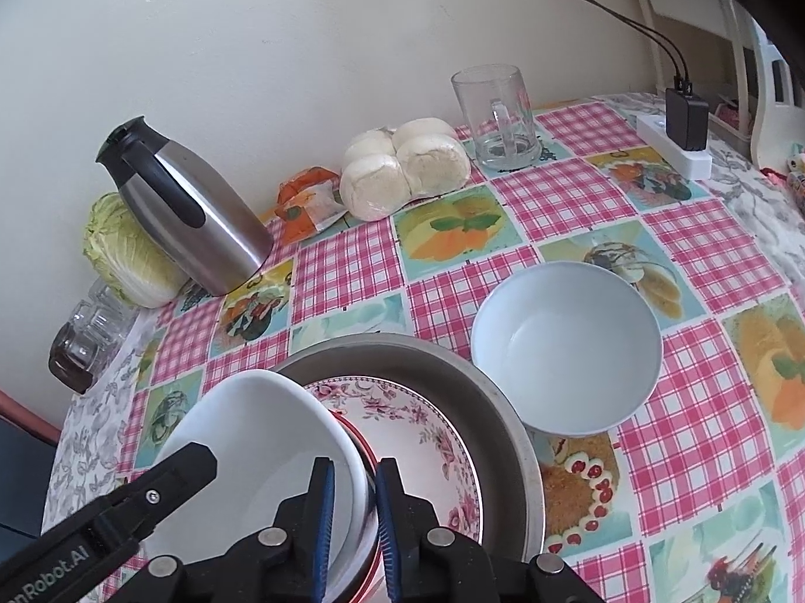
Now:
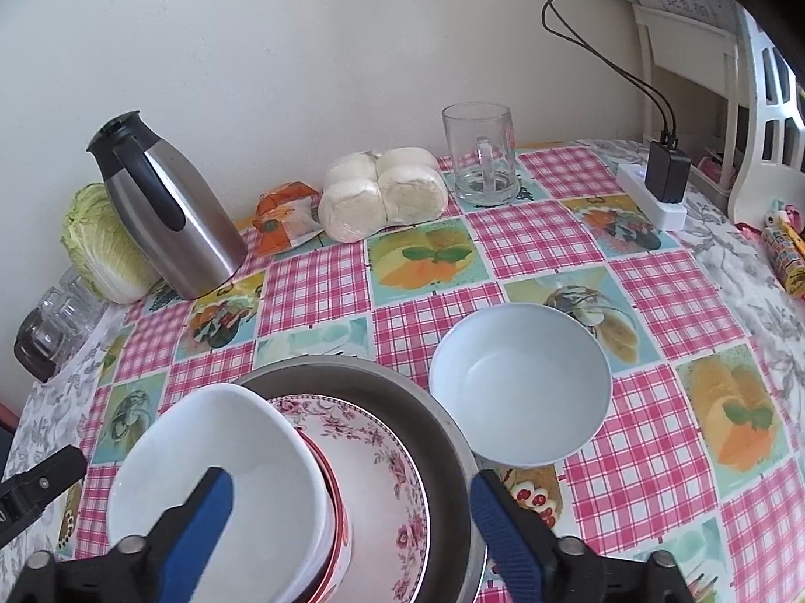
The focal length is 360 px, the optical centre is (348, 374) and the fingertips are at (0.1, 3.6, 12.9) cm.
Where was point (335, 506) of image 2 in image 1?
[378, 491]
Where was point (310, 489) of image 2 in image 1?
[349, 474]
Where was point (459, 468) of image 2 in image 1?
[510, 442]
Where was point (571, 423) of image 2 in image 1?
[622, 385]
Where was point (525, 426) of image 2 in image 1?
[574, 392]
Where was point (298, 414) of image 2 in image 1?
[337, 398]
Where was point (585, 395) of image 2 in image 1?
[633, 355]
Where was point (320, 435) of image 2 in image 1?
[362, 418]
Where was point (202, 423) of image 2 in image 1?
[232, 414]
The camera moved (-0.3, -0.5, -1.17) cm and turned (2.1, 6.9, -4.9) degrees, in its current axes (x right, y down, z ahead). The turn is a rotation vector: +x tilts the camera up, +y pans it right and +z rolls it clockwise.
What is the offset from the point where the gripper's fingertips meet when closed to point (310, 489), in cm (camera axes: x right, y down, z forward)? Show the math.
In image 1: (349, 474)
Lens distortion: small
Corrected for the turn = (349, 474) rotated by (-2.1, -6.9, 4.9) degrees = (296, 487)
Parallax in x = 296 − 310 = -14 px
Pixels from centre = 296 − 348 = -52 px
Depth = (focal length × move right − pixels from centre × move ahead) ÷ parallax = (360 × (-0.3) − (-52) × (-1.17)) ÷ (-14) = (-108 − 60.84) ÷ (-14) = -168.84 ÷ (-14) = 12.1 cm
Right of the camera = (x − centre x) × depth ÷ focal length = (310 − 348) × 12.1 ÷ 360 = -1.3 cm
Down from the camera = (y − centre y) × depth ÷ focal length = (489 − 374) × 12.1 ÷ 360 = 3.9 cm
From the fingertips = (right, down, depth) − fingertips = (-1.3, 3.9, 12.1) − (0.1, 3.6, 12.9) = (-1.4, 0.3, -0.8) cm
Is that point where the fingertips would close? yes
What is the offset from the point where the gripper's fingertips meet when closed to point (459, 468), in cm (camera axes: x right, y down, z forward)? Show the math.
In image 1: (510, 442)
Lens distortion: small
Corrected for the turn = (510, 442) rotated by (-2.1, -6.9, 4.9) degrees = (455, 464)
Parallax in x = 455 − 459 = -4 px, too small to triangulate
Depth by eye ≈ 17.3 cm
Right of the camera ≈ 5.7 cm
Down from the camera ≈ 4.8 cm
From the fingertips = (right, down, depth) − fingertips = (5.7, 4.8, 17.3) − (0.1, 3.6, 12.9) = (5.6, 1.2, 4.4) cm
Is that point where the fingertips would close? no
